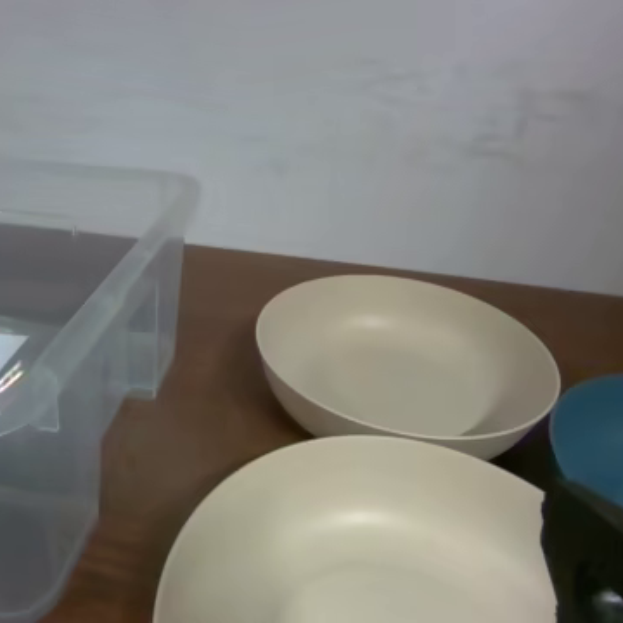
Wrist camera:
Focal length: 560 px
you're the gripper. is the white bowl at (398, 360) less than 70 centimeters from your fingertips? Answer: yes
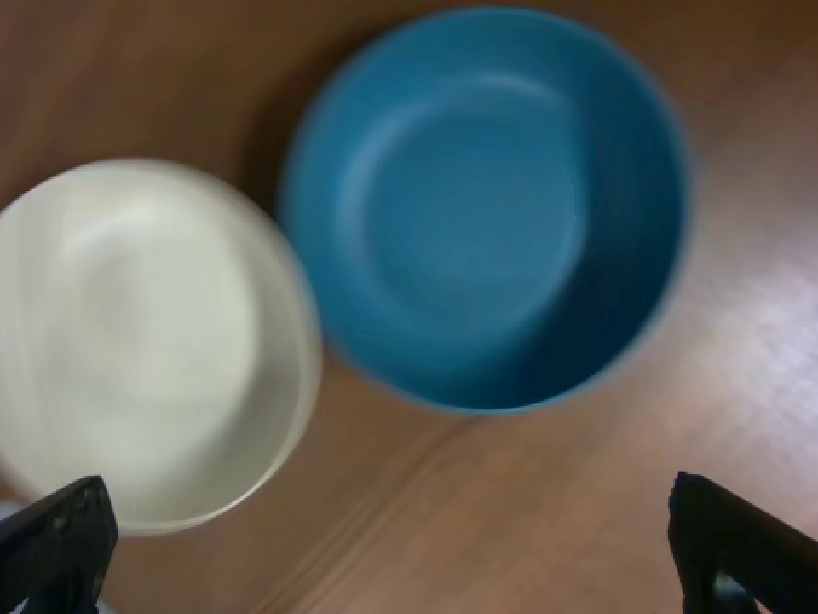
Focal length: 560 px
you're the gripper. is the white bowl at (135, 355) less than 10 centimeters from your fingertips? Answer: no
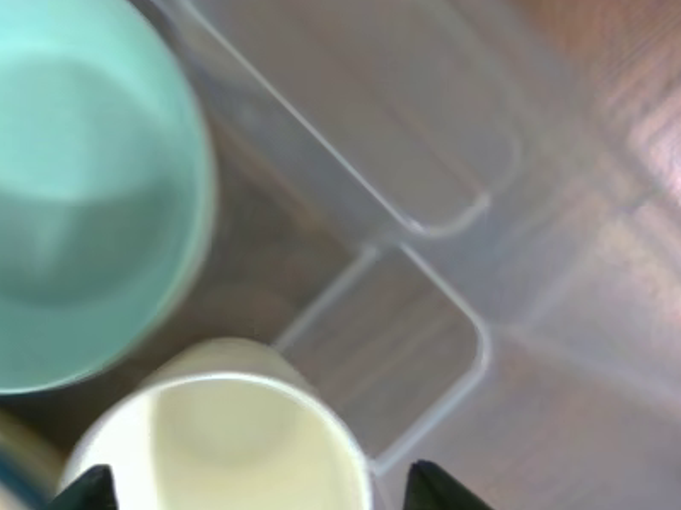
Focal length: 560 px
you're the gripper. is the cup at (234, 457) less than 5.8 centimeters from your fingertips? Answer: no
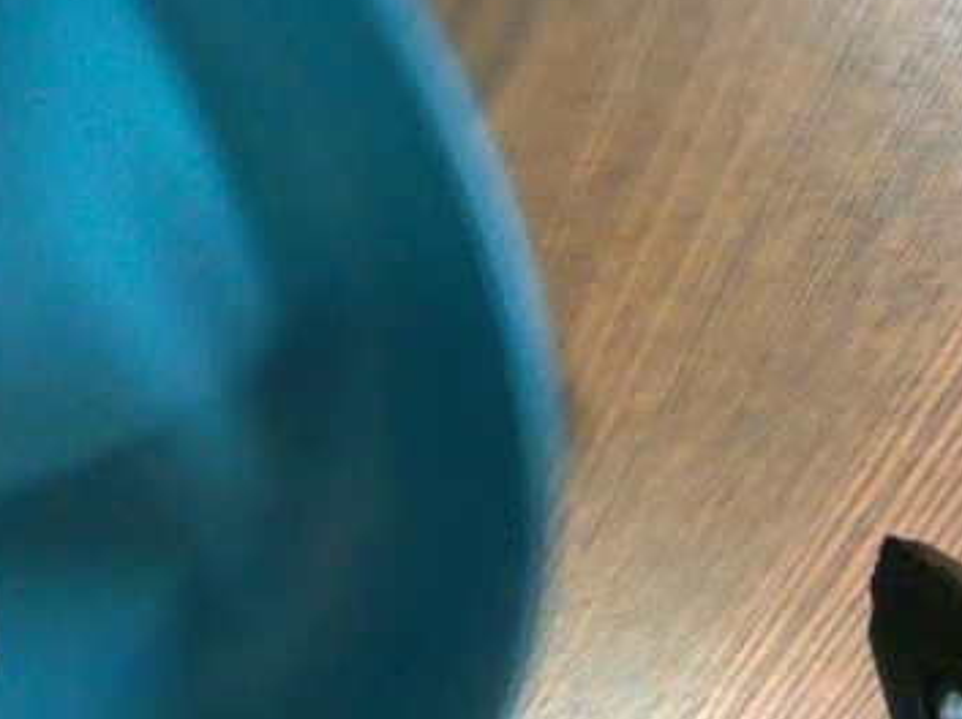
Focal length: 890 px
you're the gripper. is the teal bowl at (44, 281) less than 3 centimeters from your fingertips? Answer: no
